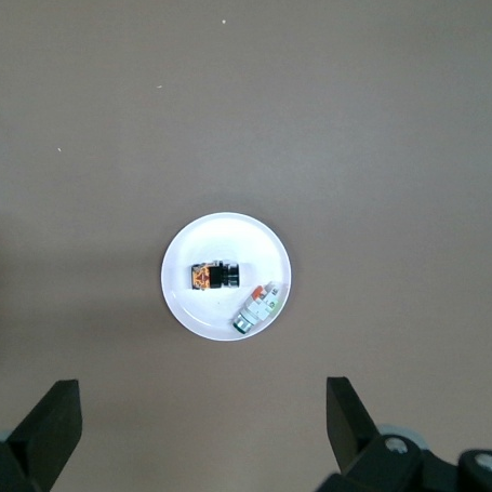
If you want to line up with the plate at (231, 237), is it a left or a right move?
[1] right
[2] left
1

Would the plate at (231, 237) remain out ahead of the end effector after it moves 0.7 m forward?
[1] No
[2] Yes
1

